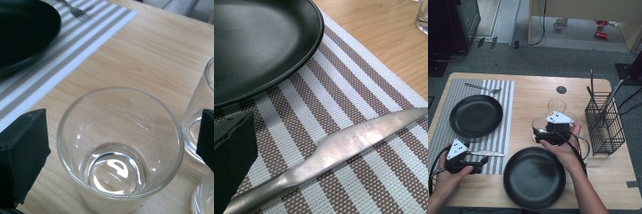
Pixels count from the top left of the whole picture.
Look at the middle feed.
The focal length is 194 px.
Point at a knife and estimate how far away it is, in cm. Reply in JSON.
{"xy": [340, 149], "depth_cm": 12.7}
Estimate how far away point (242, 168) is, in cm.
7.6
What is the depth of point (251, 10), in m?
0.221
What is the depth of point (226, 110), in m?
0.143
